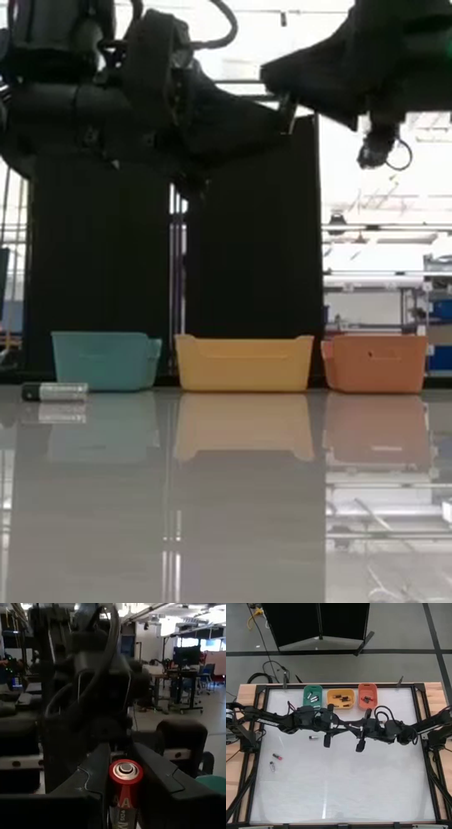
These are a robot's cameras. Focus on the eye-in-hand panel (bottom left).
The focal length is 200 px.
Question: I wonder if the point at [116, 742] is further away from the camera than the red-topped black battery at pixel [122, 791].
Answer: yep

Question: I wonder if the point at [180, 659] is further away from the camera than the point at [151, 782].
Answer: yep

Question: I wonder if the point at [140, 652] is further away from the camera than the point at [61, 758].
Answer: yep

